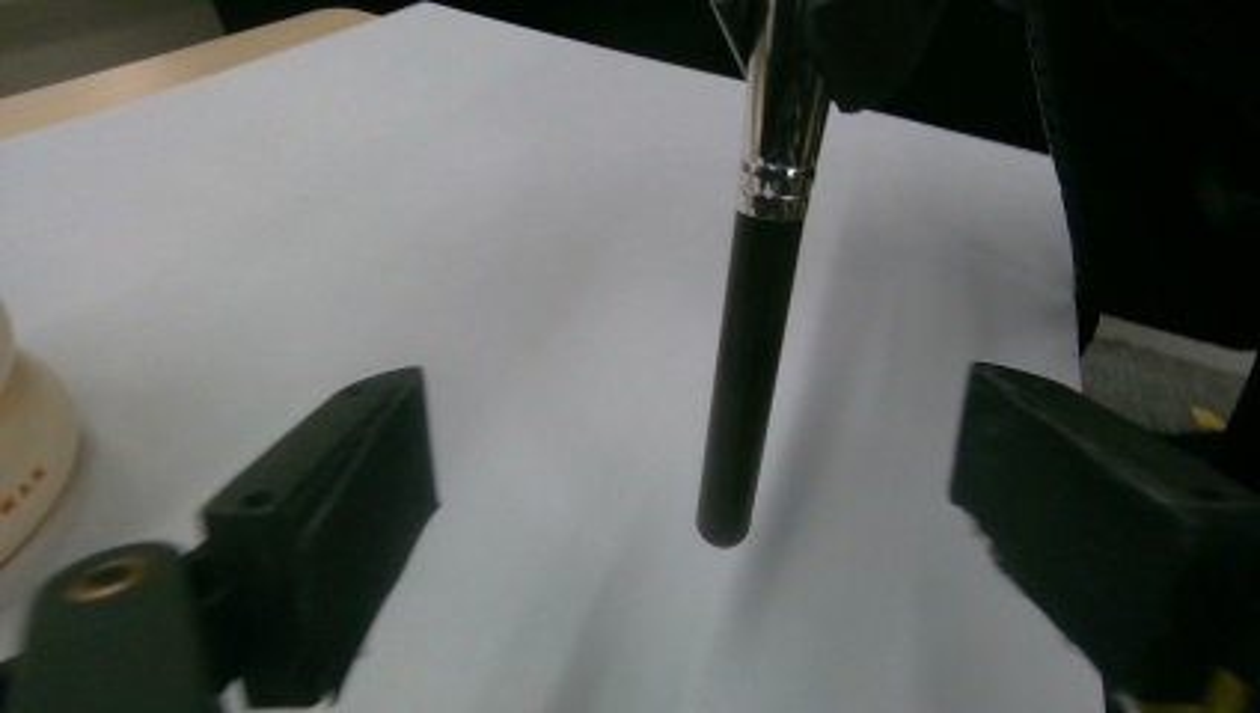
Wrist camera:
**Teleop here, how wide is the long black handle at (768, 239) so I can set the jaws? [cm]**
1.0

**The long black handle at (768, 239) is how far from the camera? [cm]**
10.6

